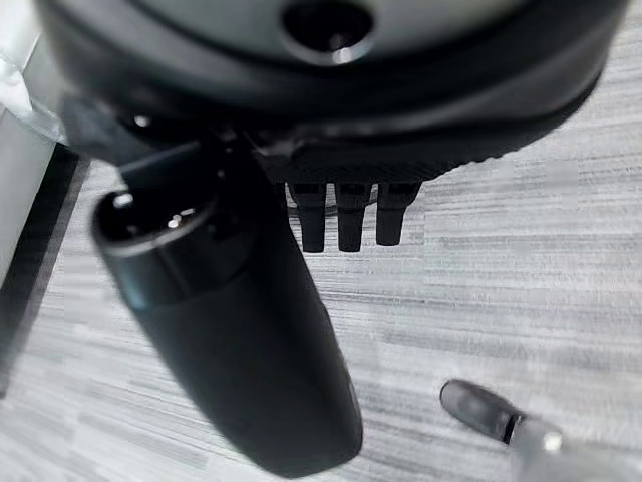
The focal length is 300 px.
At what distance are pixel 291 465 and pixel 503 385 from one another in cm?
60.0

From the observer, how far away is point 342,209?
16.3 centimetres

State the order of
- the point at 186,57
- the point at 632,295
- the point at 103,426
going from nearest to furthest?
1. the point at 186,57
2. the point at 632,295
3. the point at 103,426

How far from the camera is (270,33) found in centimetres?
4.3

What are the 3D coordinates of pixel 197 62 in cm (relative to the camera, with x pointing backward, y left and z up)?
(-4.4, 1.8, 2.7)

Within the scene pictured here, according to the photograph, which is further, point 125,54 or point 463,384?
point 463,384

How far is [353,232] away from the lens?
0.187 metres

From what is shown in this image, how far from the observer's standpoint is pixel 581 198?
1.840ft

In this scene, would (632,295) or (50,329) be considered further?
(50,329)

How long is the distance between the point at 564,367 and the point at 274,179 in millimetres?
639

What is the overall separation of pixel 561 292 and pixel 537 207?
0.539 feet

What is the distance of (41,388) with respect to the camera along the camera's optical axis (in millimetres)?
962

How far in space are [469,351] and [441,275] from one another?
0.491 feet

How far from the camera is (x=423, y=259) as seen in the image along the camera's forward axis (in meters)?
0.633

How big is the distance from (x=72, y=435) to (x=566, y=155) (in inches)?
55.91

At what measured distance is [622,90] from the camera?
0.579m

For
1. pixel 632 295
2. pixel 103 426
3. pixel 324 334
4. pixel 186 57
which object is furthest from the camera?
pixel 103 426

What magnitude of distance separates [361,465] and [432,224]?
0.497 m

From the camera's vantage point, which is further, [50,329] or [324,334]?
[50,329]

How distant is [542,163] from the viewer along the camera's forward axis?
599mm

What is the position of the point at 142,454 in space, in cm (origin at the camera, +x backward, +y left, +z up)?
(-78.1, 45.4, -52.2)

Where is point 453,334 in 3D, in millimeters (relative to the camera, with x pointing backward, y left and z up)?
(-584, -258, -161)

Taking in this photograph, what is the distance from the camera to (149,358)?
2.808 ft
